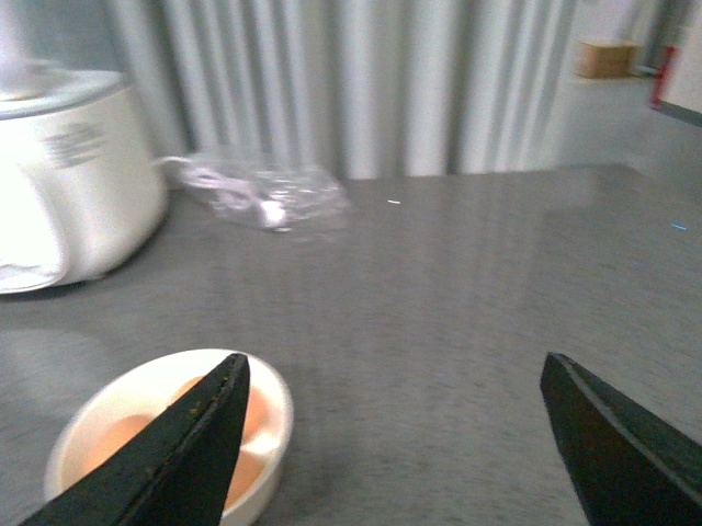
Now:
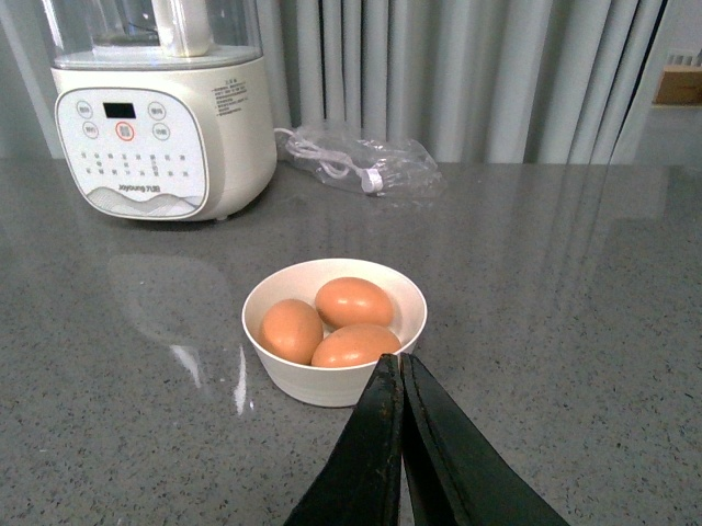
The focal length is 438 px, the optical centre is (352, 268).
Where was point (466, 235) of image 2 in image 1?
[372, 276]
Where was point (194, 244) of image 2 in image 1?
[56, 318]
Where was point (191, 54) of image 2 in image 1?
[14, 96]
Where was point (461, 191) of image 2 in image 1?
[373, 215]
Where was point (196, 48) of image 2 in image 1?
[25, 89]
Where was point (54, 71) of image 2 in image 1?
out of view
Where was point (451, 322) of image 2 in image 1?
[341, 406]
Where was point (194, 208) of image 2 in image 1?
[50, 277]
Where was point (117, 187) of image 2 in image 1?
out of view
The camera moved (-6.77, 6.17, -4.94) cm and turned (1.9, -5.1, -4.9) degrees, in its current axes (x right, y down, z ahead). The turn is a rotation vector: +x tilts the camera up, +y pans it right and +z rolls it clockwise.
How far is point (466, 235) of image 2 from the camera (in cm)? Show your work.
In image 1: (372, 276)
Lens distortion: small
Without the rotation = (372, 276) rotated by (-1.9, 5.1, 4.9) degrees = (410, 294)
Shift in y = 294 - 235 = 59 px
Pixels from centre = 294 - 268 = 26 px
Depth = (focal length * move down - pixels from centre * move ahead) / shift = (438 * 6.17 - 26 * (-4.94)) / 59 = (2702.46 - (-128.44)) / 59 = 2830.9 / 59 = 48.0 cm
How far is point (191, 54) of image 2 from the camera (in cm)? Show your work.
In image 1: (14, 96)
Lens distortion: small
Without the rotation = (14, 96) rotated by (-1.9, 5.1, 4.9) degrees = (90, 98)
Shift in x = 90 - 191 = -101 px
Pixels from centre = 90 - 352 = -262 px
Depth = (focal length * move right - pixels from centre * move ahead) / shift = (438 * (-6.77) - (-262) * (-4.94)) / (-101) = (-2965.26 - 1294.28) / (-101) = -4259.54 / (-101) = 42.2 cm
